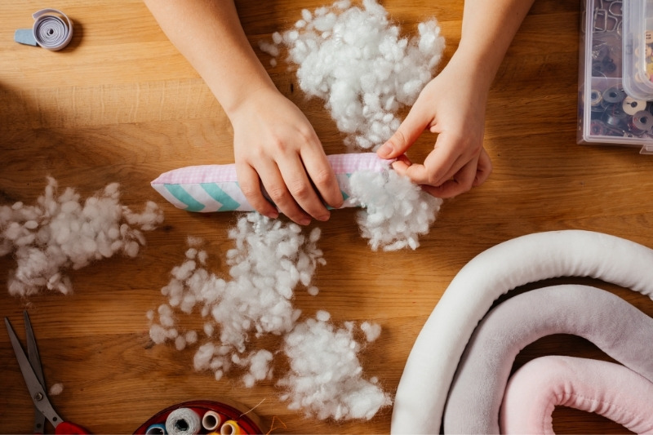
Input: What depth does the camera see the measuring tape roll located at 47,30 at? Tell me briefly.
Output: Estimated at 775 millimetres.
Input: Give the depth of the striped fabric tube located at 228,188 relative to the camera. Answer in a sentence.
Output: The striped fabric tube located at 228,188 sits about 720 millimetres away.
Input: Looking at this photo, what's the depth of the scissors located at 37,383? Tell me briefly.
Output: Approximately 746 millimetres.
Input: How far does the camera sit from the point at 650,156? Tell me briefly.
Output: Around 775 millimetres.
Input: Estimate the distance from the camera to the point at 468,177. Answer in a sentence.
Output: It's roughly 718 millimetres from the lens.
